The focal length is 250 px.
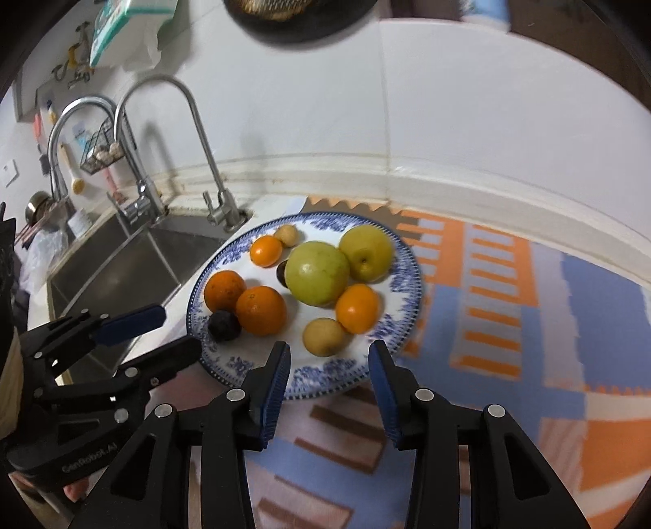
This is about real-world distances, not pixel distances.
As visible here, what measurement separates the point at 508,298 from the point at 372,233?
0.141 m

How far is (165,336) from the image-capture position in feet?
0.698

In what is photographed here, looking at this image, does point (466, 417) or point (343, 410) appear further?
point (343, 410)

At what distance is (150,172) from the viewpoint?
529 mm

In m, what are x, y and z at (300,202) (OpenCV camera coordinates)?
(-0.042, -0.112, 0.346)

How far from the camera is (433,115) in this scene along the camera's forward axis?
0.743ft

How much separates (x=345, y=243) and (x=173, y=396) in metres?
0.197

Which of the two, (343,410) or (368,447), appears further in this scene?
(343,410)

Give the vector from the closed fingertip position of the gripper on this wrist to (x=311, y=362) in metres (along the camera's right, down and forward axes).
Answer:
(-0.014, 0.022, 0.041)

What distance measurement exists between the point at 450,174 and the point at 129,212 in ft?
1.931

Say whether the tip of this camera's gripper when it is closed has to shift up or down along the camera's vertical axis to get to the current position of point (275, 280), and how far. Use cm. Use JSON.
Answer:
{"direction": "up", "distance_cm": 3.6}

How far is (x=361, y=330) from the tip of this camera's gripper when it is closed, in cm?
5.4

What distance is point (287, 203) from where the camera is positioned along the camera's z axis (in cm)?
36.0

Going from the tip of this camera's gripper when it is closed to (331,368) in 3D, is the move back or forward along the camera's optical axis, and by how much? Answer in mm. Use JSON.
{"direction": "forward", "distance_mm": 33}

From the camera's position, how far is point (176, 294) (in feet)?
0.843

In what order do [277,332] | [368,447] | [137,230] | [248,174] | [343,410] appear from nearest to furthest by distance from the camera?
1. [368,447]
2. [343,410]
3. [277,332]
4. [248,174]
5. [137,230]

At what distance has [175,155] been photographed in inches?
17.56

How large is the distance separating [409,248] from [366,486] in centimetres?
20.1

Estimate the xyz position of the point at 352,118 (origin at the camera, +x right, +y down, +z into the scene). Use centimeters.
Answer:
(2.9, -20.7, 27.2)

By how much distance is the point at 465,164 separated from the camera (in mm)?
251

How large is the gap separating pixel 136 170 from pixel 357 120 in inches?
18.24

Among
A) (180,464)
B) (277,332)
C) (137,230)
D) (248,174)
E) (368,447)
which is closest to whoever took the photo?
(180,464)

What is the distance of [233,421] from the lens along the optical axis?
6.2 centimetres

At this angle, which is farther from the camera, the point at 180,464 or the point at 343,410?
the point at 343,410

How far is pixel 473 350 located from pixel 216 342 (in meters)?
0.204

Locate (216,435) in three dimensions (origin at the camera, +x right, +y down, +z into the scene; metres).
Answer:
(-0.031, 0.042, 0.054)

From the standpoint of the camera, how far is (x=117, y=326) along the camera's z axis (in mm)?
117
